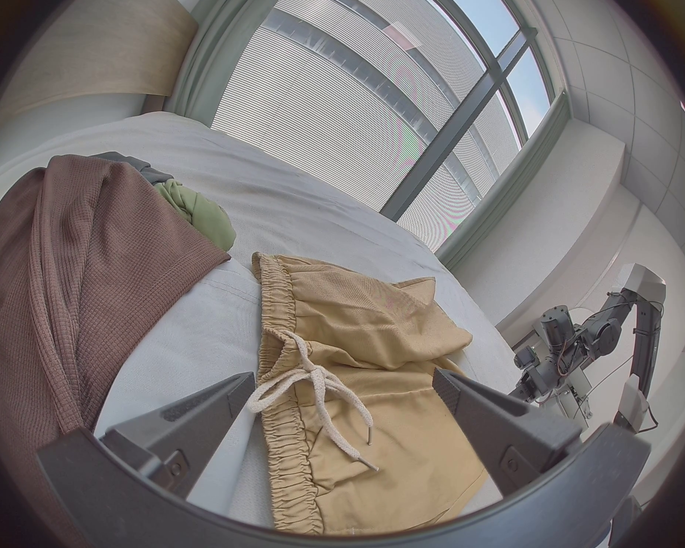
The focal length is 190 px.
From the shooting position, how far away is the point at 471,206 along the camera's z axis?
1613 millimetres

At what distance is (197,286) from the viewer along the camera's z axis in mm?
129

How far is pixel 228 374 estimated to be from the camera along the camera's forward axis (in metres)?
0.11

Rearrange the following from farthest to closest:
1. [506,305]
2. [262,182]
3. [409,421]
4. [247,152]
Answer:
[506,305], [247,152], [262,182], [409,421]

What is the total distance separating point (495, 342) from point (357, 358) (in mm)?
823

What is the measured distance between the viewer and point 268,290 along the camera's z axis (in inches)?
6.52

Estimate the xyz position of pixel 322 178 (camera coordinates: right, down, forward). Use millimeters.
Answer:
(-128, -621, 1168)

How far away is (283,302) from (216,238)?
10.9 centimetres

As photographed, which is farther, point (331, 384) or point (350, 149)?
point (350, 149)

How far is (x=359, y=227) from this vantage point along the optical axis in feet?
2.12

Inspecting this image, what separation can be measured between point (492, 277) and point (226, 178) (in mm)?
2236

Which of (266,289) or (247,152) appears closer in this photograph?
(266,289)

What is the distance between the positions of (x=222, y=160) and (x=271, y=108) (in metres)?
0.68

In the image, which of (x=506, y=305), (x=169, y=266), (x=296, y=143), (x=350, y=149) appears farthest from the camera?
(x=506, y=305)

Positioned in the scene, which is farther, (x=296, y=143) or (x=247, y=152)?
(x=296, y=143)

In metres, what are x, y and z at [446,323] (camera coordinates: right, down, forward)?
(0.235, 0.110, 0.393)

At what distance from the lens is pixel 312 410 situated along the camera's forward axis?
0.425ft

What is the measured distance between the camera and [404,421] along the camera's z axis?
0.18 meters

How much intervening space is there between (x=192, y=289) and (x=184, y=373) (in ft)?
0.21

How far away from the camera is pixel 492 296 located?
5.366ft

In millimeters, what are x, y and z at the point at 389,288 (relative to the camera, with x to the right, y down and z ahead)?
(72, 22, 290)

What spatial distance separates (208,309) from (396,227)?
4.056 ft

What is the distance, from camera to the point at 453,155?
4.042 ft
